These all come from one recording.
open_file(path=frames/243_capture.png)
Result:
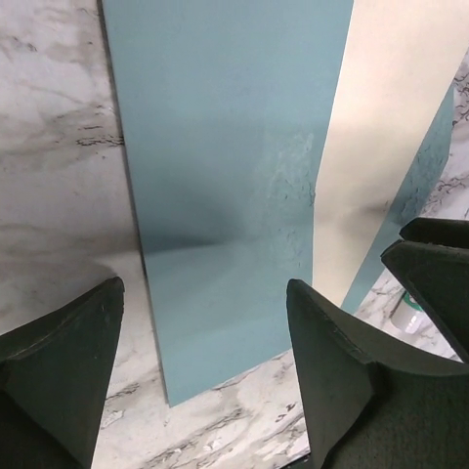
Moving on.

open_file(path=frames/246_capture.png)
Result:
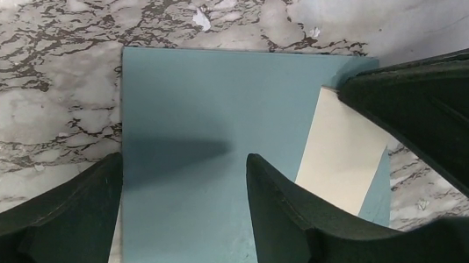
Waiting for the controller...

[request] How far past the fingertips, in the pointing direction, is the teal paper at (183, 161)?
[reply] 0.7 centimeters
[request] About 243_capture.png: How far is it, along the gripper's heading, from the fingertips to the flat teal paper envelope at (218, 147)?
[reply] 3.7 centimeters
